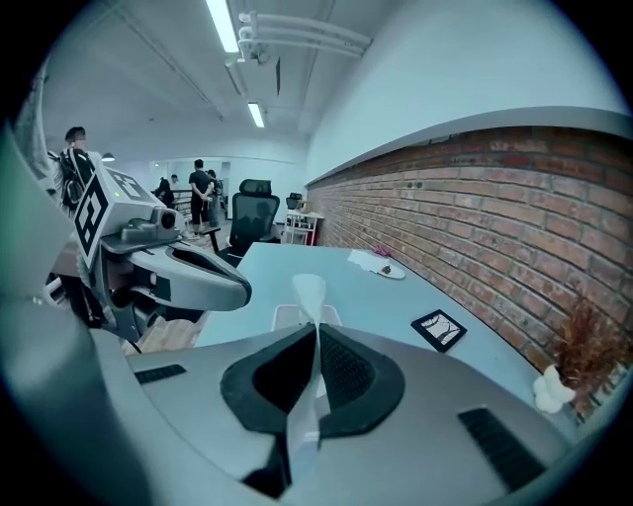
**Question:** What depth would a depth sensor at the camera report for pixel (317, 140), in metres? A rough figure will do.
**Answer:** 2.78 metres

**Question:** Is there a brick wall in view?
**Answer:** Yes, on the right.

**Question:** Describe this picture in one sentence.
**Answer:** A wide fisheye view from a robot gripper shows a pale blue table beside a brick wall, with another robotic gripper on the left and people and an office chair in the background.

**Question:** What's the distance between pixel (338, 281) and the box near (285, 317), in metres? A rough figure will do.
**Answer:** 0.29 metres

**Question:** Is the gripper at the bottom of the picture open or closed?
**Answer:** It is closed around a thin, whitish item.

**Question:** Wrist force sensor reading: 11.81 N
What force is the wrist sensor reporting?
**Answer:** The wrist sensor is reporting 11.81 N.

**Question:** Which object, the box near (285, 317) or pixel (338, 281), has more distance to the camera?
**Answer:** pixel (338, 281)

